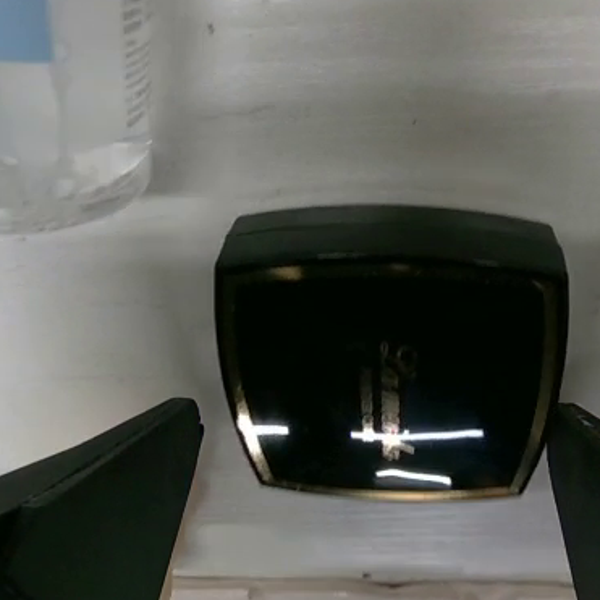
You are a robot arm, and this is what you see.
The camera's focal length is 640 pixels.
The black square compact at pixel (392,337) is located 3.8 cm from the end effector's fingertips.
